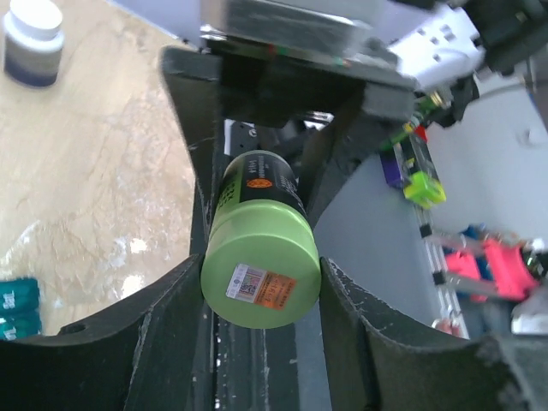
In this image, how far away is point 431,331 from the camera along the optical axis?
7.0 centimetres

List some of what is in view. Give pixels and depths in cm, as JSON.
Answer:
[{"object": "white bottle", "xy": [32, 39], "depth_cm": 32.4}]

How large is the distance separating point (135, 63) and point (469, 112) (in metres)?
2.527

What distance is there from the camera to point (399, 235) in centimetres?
71.2

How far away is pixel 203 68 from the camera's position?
12.0 centimetres

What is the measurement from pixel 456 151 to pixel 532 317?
5.874 ft

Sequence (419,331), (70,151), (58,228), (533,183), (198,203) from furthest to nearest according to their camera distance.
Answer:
(533,183) → (198,203) → (70,151) → (58,228) → (419,331)

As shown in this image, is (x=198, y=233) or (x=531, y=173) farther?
(x=531, y=173)

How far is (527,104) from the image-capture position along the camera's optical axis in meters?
2.136

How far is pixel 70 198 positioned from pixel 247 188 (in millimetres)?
276

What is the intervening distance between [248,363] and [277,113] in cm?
31.2

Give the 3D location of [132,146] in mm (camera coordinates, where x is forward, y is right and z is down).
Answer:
(420, -186, -78)

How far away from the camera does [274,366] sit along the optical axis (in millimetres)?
403

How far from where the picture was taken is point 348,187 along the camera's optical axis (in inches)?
26.32

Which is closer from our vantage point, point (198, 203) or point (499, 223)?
point (198, 203)

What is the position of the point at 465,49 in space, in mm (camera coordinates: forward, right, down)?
(336, 189, -162)

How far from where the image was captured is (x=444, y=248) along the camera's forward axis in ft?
2.671

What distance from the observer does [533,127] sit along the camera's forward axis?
2073 mm
